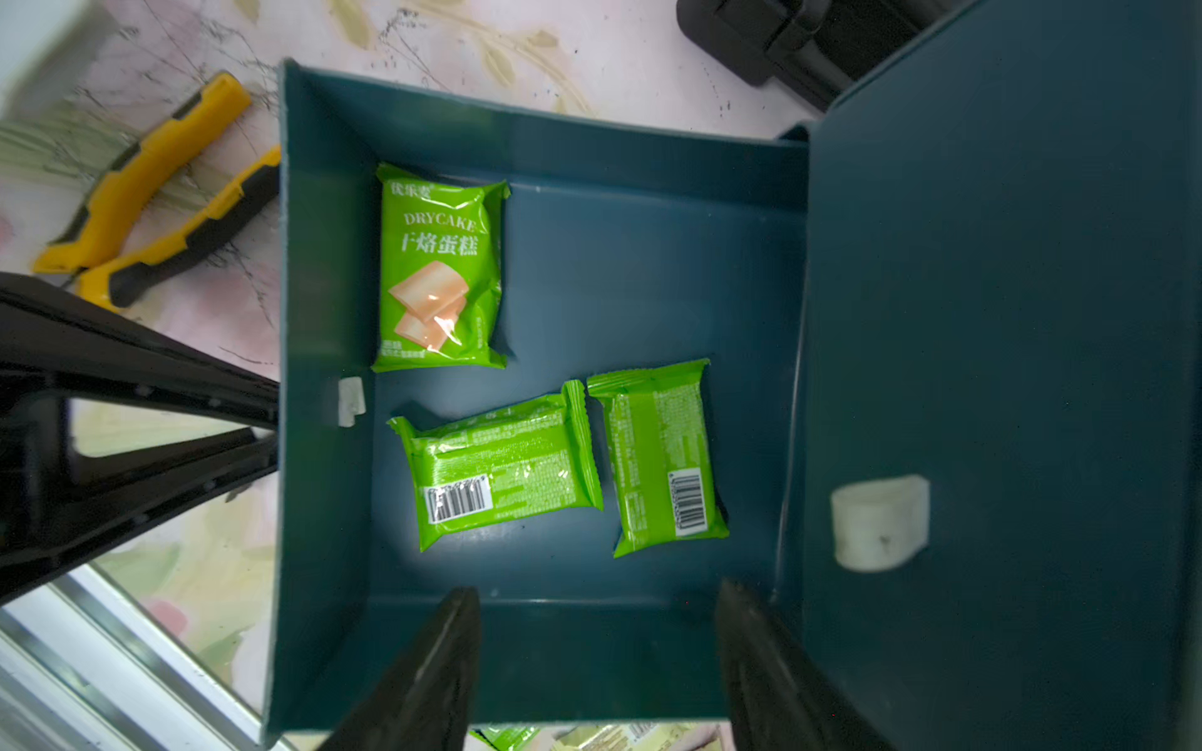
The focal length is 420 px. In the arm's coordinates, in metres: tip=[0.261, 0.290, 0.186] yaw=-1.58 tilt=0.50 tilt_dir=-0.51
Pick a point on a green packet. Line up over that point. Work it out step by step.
Green packet: at (440, 223)
Where the gripper would land: (547, 494)
Offset right in the picture ≈ -0.042 m
Offset up in the picture ≈ 0.102 m
Picture right, in the arm's axes = (cos(yaw), sin(yaw)) = (cos(-1.58), sin(-1.58)) = (-0.009, -1.000)
Picture up, in the arm's axes = (-sin(yaw), cos(yaw)) = (1.000, -0.009)
Move = offset right * picture right + offset up * picture up = -0.042 * (-0.009, -1.000) + 0.102 * (1.000, -0.009) = (0.102, 0.041) m
Target = tip + move = (0.261, 0.290) + (0.102, 0.041) = (0.363, 0.331) m
Length of the move = sqrt(0.102^2 + 0.041^2) = 0.110 m
Lined up to begin with (within 0.02 m)? 0.110 >= 0.02, so no
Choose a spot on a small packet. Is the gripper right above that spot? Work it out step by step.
Small packet: at (507, 465)
Where the gripper would land: (547, 494)
Offset right in the picture ≈ -0.016 m
Offset up in the picture ≈ 0.012 m
Picture right, in the arm's axes = (cos(yaw), sin(yaw)) = (cos(-1.58), sin(-1.58)) = (-0.009, -1.000)
Picture up, in the arm's axes = (-sin(yaw), cos(yaw)) = (1.000, -0.009)
Move = offset right * picture right + offset up * picture up = -0.016 * (-0.009, -1.000) + 0.012 * (1.000, -0.009) = (0.012, 0.016) m
Target = tip + move = (0.261, 0.290) + (0.012, 0.016) = (0.273, 0.306) m
Length of the move = sqrt(0.012^2 + 0.016^2) = 0.02000 m
Lined up (within 0.02 m)? 0.02000 >= 0.02, so no
